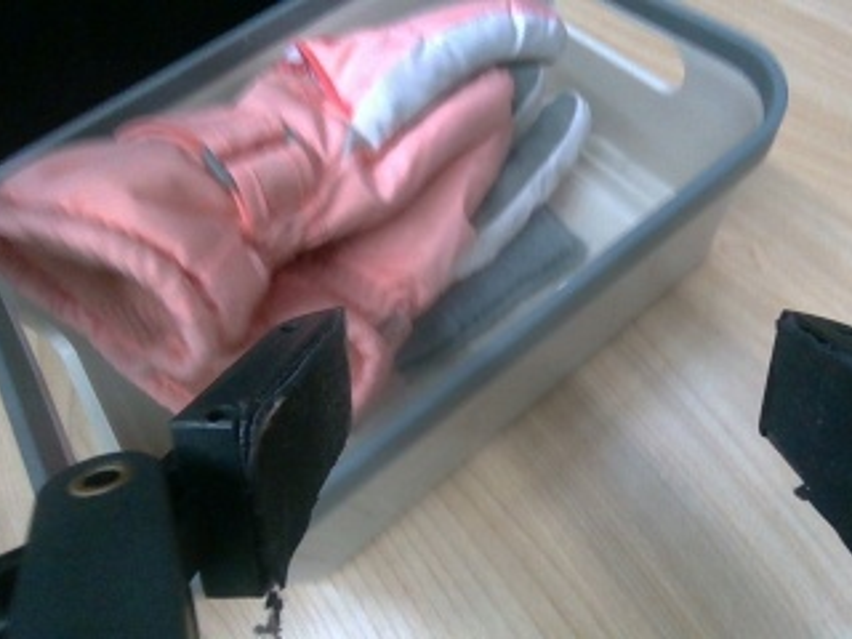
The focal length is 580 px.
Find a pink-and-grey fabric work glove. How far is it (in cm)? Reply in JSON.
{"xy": [142, 232], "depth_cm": 12.1}
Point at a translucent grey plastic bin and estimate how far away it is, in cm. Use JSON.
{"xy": [682, 137], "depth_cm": 25.5}
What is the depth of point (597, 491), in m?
0.23
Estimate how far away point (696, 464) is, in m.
0.23
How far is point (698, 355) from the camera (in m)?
0.25
